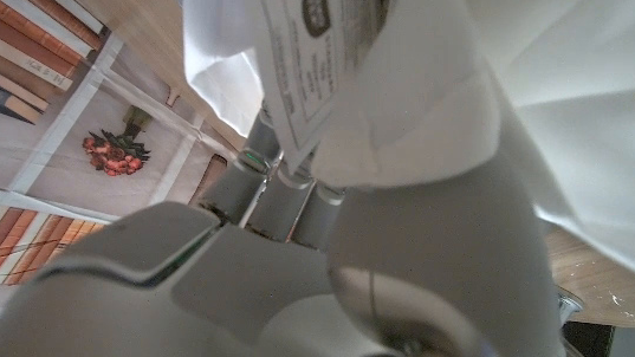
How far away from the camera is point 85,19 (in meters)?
0.378

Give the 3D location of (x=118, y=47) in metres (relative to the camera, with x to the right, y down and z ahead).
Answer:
(-0.297, -0.181, 0.418)

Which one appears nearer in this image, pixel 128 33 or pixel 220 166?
pixel 128 33

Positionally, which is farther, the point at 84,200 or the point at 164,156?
the point at 164,156

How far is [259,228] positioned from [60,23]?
0.450 m

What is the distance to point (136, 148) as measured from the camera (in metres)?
0.485

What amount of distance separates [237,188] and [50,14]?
1.435 feet

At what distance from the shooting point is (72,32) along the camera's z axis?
1.224ft

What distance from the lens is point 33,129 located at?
37.5cm

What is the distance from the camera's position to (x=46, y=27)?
35.3 centimetres

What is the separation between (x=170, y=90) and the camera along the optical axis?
0.505 metres

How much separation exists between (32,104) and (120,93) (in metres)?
0.098

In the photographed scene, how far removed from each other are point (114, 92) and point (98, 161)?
104 mm

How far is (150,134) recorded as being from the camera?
49.9cm

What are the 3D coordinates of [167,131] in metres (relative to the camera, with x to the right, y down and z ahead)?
(-0.285, -0.082, 0.524)

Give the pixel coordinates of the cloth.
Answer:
[567,101]

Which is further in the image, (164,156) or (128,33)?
(164,156)

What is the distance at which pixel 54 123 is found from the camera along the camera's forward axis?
0.389 meters
